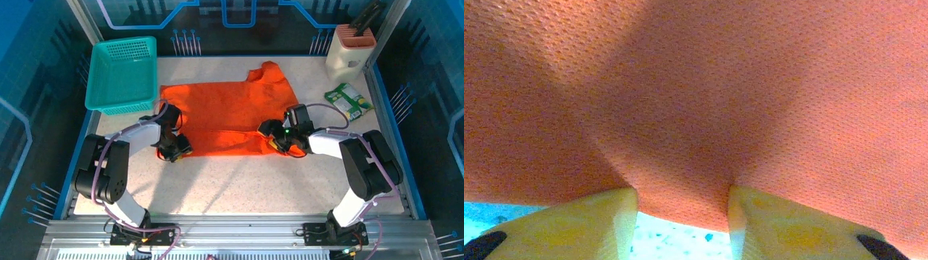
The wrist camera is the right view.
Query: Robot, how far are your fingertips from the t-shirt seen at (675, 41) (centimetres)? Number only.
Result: 4.9
